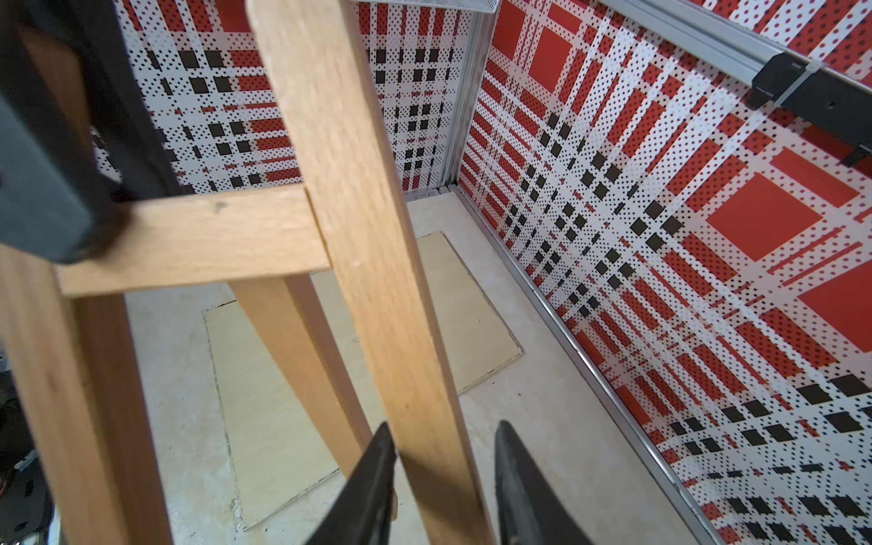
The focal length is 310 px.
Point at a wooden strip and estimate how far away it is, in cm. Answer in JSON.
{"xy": [307, 32], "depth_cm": 5.7}
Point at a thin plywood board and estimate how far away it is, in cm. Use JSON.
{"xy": [279, 455], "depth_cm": 41.2}
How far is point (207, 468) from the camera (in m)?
0.393
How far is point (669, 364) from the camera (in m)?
0.493
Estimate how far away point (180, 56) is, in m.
0.426
